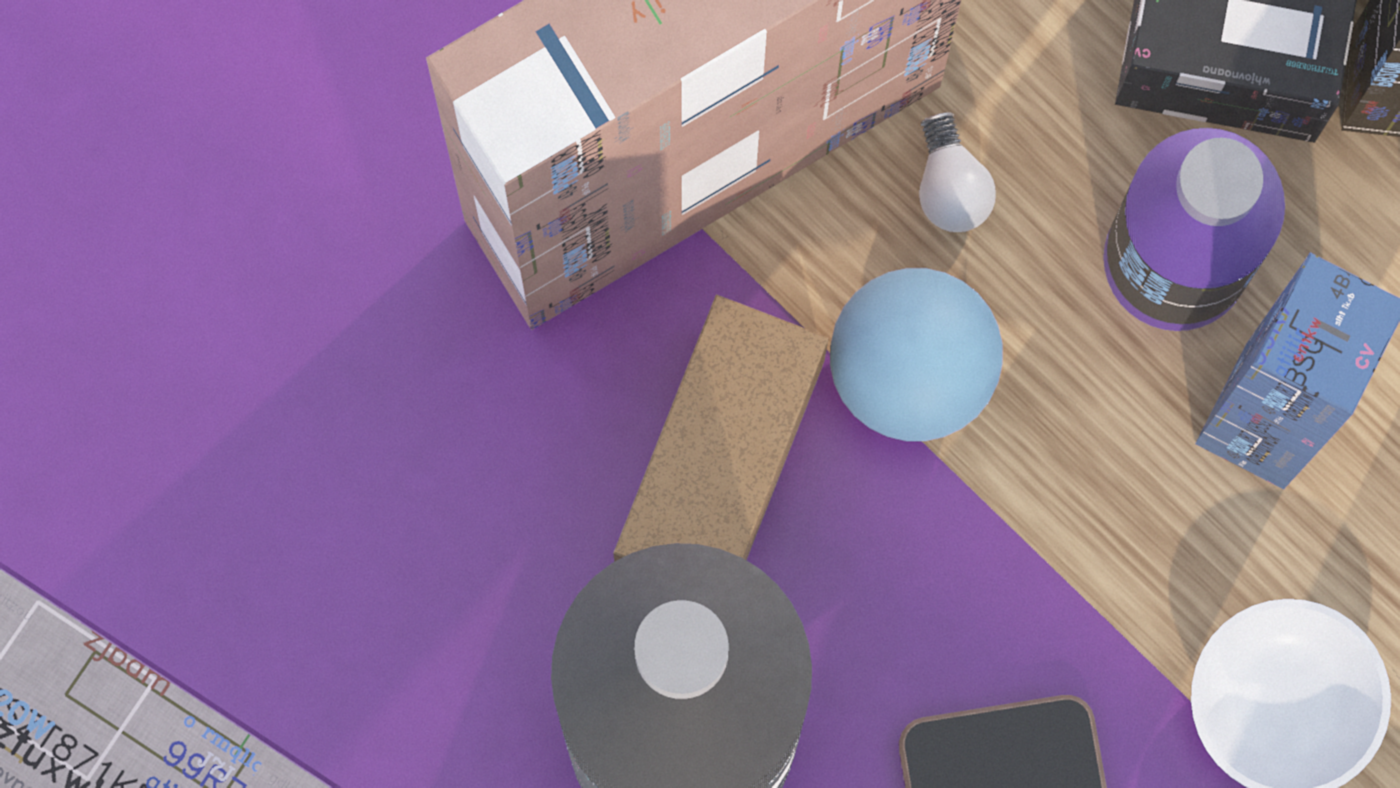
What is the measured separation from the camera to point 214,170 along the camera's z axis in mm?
1782

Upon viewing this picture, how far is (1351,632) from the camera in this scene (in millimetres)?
1731

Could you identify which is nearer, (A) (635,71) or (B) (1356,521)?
(A) (635,71)

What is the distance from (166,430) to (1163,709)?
1.325 ft

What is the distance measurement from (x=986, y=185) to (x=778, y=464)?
14.3 centimetres

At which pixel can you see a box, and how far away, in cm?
[1301, 372], 158.2 cm

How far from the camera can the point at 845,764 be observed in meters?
1.744

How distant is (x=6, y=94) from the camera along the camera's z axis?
178.7 cm

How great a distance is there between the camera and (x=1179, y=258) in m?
1.663

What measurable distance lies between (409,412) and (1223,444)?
0.317 meters

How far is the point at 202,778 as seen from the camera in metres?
2.468

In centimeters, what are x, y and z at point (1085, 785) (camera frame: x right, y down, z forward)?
(14.8, 15.1, 173.5)

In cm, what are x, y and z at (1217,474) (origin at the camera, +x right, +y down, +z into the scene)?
(20.2, 3.2, 176.3)

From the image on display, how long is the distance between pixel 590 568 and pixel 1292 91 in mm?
328

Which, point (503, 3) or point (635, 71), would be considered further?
point (503, 3)

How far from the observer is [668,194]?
167.6cm

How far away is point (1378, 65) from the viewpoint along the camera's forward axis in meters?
1.691

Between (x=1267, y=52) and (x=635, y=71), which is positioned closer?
(x=635, y=71)
